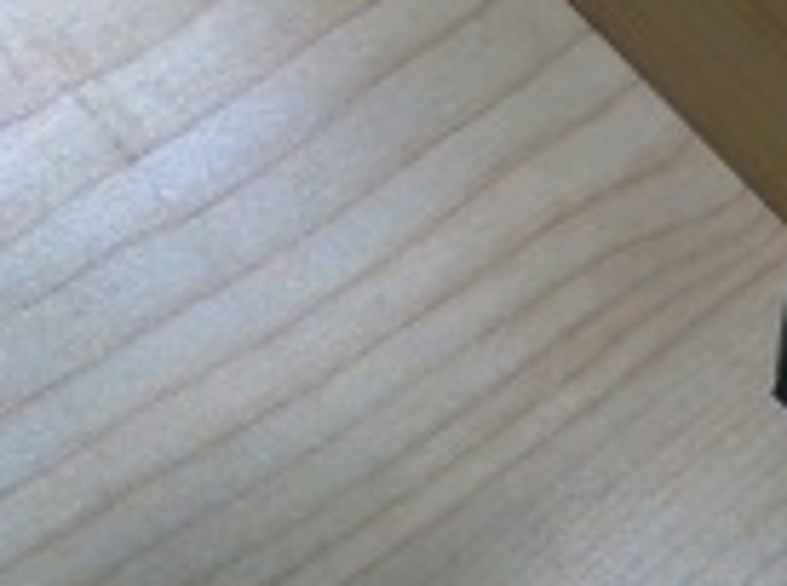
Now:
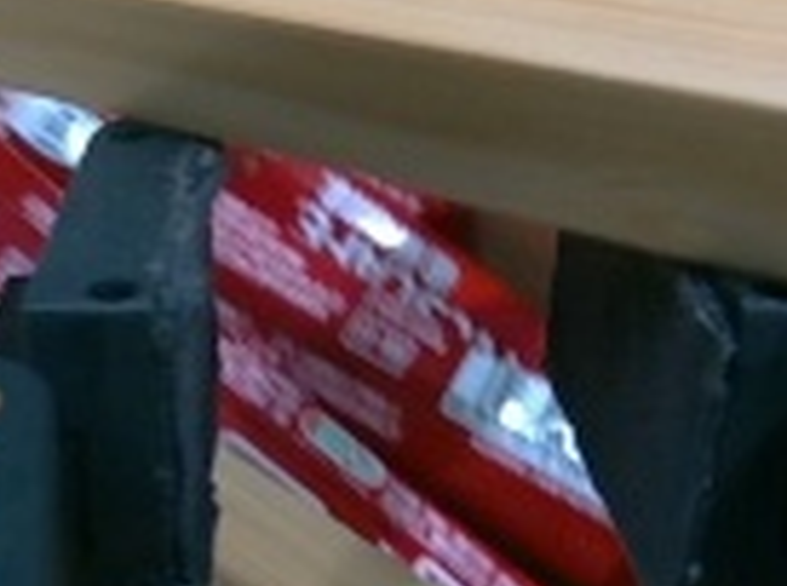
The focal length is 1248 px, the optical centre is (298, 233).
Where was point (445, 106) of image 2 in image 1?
moved
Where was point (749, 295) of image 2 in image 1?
on the gripper
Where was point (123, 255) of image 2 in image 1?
on the gripper
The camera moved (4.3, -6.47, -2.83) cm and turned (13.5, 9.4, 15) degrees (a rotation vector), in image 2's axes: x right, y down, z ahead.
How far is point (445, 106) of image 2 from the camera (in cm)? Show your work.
Match in image 1: it moved, so can't triangulate
Estimated depth ~ 8.3 cm
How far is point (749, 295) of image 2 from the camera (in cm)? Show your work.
Match in image 1: it moves with the camera, so can't triangulate
Estimated depth ~ 7.7 cm
